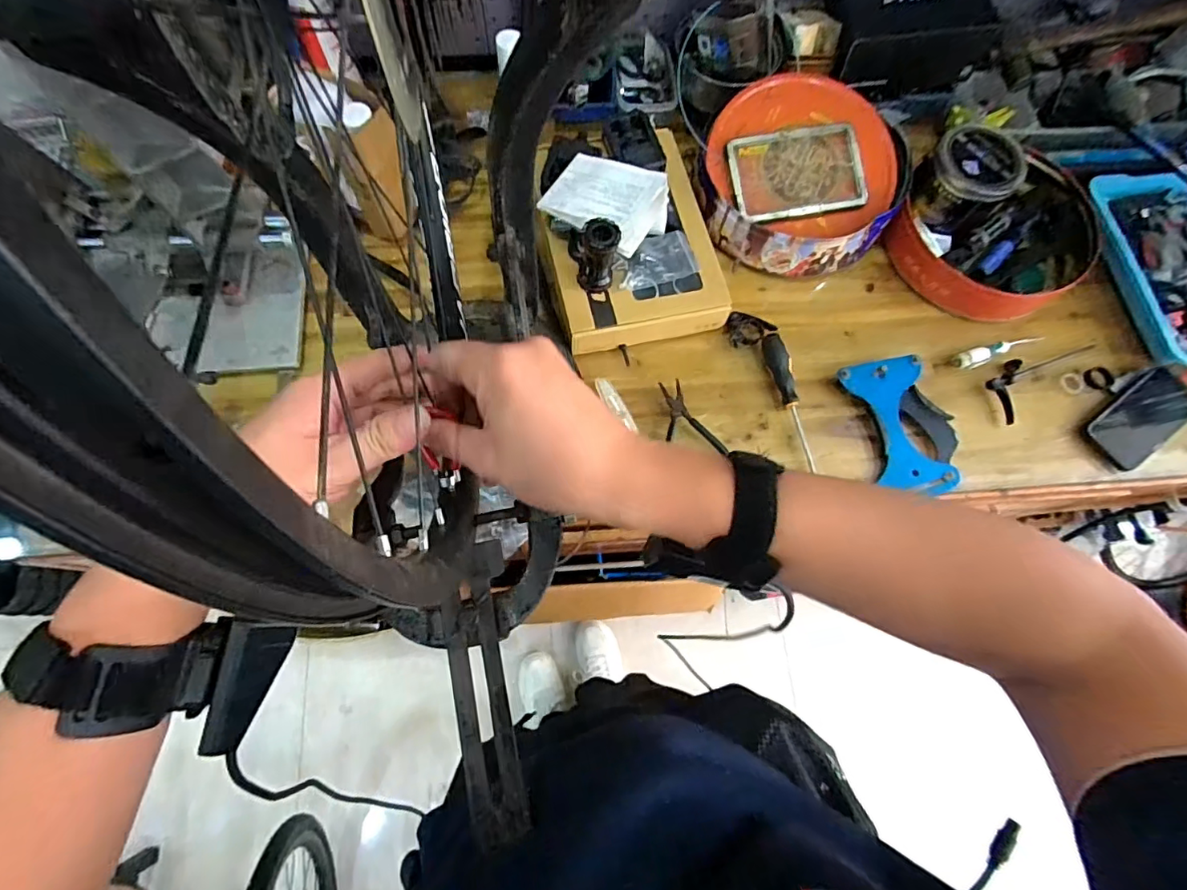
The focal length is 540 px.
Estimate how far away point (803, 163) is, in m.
0.713
